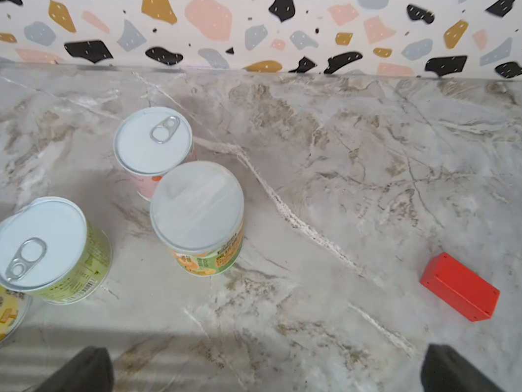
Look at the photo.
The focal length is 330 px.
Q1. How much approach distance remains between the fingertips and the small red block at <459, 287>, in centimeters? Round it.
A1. around 17 cm

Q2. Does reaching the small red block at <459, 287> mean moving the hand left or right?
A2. right

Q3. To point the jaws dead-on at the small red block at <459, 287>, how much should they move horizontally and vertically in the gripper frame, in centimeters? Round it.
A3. right: 18 cm, then down: 14 cm

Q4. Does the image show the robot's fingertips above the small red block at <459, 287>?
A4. no

